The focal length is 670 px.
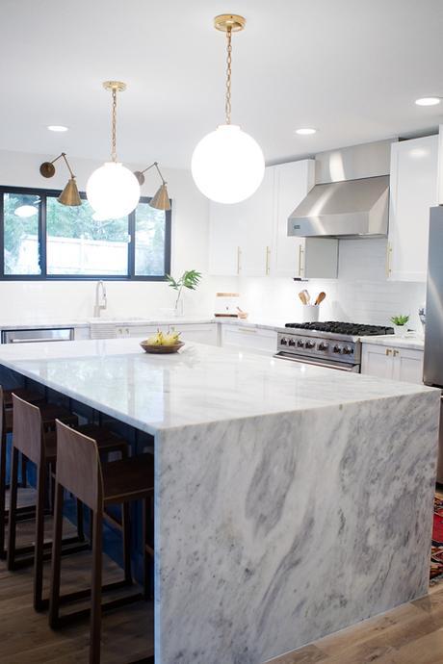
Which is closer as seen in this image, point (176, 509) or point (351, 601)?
point (176, 509)

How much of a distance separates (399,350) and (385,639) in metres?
2.49

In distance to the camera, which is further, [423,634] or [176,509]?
[423,634]

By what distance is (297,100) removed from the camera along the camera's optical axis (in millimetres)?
4121

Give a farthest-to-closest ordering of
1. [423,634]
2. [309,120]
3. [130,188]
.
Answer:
[309,120] > [130,188] > [423,634]

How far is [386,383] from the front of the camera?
294cm

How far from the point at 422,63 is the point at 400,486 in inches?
83.6

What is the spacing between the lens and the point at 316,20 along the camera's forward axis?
2873 mm

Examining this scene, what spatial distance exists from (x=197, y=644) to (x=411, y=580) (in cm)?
110

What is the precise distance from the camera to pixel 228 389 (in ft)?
8.90

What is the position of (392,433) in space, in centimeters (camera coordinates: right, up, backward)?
(68, -40, -266)

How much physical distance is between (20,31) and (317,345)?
127 inches

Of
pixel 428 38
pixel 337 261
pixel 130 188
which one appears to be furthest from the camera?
pixel 337 261

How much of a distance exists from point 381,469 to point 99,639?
48.2 inches

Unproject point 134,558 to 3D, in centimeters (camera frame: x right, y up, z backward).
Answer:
(-39, -102, -299)

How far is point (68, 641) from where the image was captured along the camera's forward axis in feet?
8.17

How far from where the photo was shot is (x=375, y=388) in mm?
2803

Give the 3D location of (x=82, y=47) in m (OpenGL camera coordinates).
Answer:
(-0.68, 1.39, -3.27)

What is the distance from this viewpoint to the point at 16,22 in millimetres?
2961

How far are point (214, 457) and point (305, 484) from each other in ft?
1.46

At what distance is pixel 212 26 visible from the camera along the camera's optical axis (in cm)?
297

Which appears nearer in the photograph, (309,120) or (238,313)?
(309,120)

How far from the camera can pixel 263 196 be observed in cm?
623
